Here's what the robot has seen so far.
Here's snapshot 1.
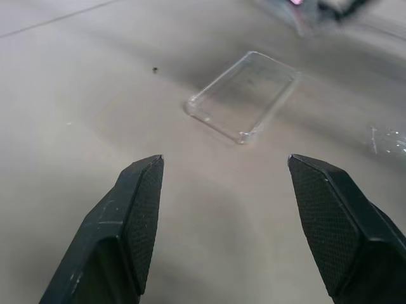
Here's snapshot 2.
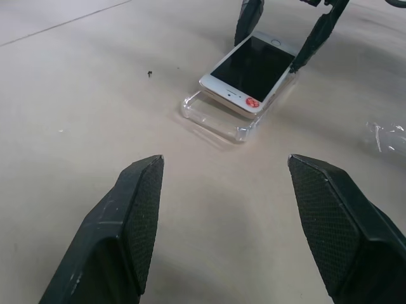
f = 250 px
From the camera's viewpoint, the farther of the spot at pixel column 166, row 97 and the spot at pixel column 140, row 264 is the spot at pixel column 166, row 97.
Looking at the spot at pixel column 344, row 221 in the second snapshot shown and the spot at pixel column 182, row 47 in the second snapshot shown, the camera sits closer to the spot at pixel column 344, row 221 in the second snapshot shown.
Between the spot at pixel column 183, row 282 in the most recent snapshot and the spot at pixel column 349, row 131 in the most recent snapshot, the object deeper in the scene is the spot at pixel column 349, row 131 in the most recent snapshot.
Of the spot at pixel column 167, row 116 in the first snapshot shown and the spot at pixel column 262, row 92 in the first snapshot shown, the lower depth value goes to the spot at pixel column 167, row 116 in the first snapshot shown.
